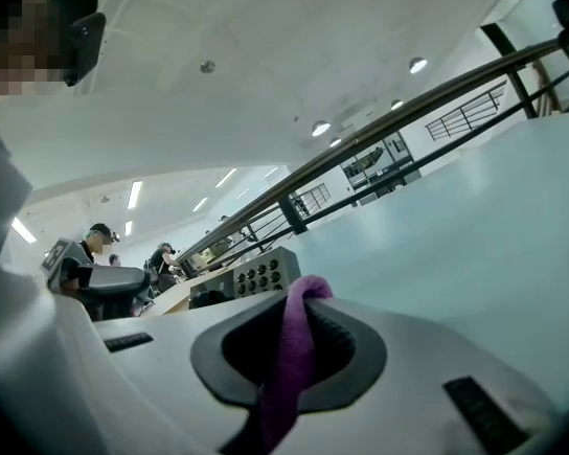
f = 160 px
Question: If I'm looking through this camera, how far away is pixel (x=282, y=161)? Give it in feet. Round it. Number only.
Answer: 15

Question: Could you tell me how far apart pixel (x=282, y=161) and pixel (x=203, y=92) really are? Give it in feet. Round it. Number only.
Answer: 9

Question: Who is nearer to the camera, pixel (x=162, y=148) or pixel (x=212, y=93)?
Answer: pixel (x=162, y=148)

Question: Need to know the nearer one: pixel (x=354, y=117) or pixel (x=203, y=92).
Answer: pixel (x=203, y=92)

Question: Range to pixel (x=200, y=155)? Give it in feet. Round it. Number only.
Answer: 7

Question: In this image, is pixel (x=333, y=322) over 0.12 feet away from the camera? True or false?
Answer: true

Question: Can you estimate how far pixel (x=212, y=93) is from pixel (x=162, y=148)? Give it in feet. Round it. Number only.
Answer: 5

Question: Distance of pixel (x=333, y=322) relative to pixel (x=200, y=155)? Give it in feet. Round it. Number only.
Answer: 9

